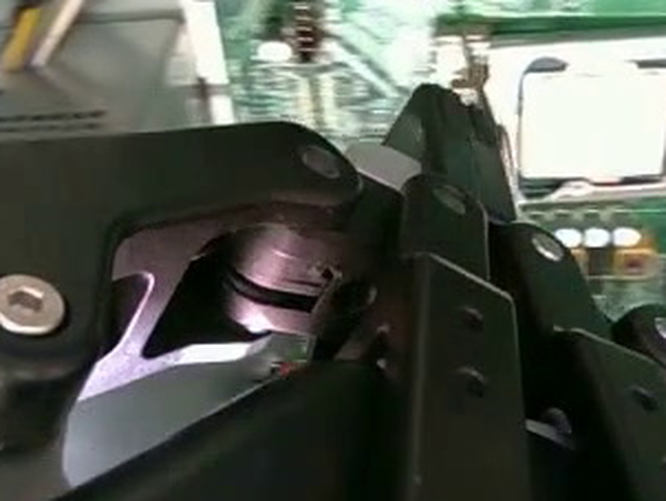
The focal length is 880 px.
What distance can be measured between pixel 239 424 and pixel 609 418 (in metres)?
0.04

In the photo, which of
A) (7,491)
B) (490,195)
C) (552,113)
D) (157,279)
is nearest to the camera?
(7,491)

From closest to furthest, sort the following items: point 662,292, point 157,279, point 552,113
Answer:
1. point 157,279
2. point 552,113
3. point 662,292

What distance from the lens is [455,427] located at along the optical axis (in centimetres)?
7.6

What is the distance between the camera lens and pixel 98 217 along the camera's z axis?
0.09 m

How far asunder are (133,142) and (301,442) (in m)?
0.04

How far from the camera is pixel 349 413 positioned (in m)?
0.08

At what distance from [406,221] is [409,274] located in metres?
0.01

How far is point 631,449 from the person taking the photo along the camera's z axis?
0.08m

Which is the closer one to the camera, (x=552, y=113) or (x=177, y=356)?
(x=177, y=356)

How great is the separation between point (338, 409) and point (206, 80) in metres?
0.15

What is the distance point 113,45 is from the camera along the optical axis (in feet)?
0.66

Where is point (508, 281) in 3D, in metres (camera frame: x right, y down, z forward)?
(0.024, 0.004, 0.117)

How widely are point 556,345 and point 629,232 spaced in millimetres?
132

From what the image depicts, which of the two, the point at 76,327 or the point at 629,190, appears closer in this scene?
the point at 76,327

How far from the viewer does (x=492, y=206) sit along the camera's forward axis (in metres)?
0.13

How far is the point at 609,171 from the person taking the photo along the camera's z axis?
213 millimetres

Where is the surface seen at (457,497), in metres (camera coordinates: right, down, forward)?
(0.010, 0.019, 0.069)

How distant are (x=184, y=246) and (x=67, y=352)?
28mm

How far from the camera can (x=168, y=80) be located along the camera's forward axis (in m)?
0.20

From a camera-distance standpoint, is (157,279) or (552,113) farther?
(552,113)

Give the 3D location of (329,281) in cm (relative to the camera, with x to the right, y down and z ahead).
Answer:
(0.0, 0.4, 11.5)

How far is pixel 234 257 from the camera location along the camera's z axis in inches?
4.45
